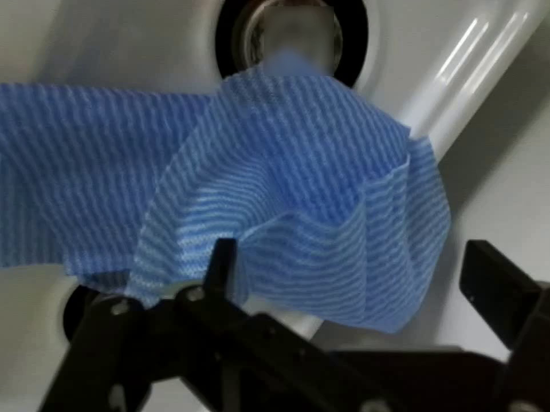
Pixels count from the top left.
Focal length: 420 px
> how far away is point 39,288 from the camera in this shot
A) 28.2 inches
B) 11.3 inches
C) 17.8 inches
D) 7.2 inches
B
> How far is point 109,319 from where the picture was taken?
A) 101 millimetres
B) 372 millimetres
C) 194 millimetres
A
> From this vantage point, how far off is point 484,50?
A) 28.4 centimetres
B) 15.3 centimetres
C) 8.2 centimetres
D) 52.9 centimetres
A
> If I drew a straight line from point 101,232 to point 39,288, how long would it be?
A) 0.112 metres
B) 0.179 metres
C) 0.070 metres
C
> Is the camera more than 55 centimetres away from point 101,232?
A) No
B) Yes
A
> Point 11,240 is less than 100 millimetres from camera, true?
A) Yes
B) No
B
